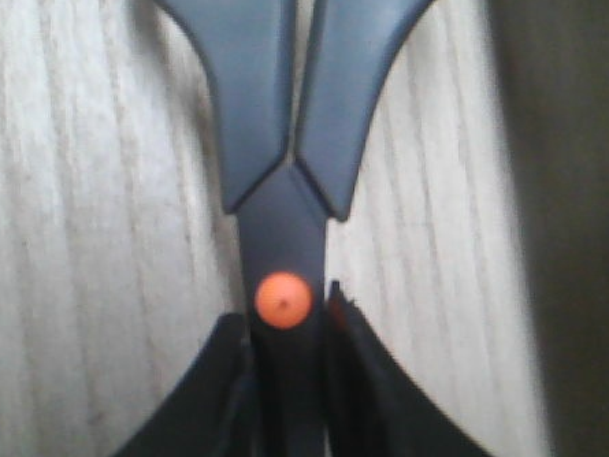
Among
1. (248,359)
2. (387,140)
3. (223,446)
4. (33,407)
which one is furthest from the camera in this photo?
(387,140)

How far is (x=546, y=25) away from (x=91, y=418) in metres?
0.162

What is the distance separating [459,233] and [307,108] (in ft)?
0.302

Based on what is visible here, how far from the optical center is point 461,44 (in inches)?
7.38

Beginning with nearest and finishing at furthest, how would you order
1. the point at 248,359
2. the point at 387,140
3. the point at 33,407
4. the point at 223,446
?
the point at 223,446, the point at 248,359, the point at 33,407, the point at 387,140

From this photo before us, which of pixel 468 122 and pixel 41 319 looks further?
pixel 468 122

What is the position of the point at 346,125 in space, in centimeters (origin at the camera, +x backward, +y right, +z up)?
(-10.4, 0.7, 1.6)

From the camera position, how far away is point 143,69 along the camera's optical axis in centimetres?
14.9

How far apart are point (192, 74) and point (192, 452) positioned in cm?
9.9

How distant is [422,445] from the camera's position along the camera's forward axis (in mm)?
76

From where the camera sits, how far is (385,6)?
101 millimetres

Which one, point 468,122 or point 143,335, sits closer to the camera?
point 143,335

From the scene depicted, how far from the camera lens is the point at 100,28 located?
0.475 ft

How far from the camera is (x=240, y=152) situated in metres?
0.104

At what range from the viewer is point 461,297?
0.183 metres

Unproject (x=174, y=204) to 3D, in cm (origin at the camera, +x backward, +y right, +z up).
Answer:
(-15.1, -2.9, 0.5)

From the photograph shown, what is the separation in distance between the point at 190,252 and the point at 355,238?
43mm

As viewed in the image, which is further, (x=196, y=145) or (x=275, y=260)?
(x=196, y=145)

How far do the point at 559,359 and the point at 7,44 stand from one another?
0.162 metres

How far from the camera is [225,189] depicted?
0.105 metres

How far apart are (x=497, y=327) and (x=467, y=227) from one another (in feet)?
0.092

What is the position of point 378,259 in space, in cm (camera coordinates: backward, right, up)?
(-17.4, 1.9, -0.8)

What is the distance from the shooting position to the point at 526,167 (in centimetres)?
19.3
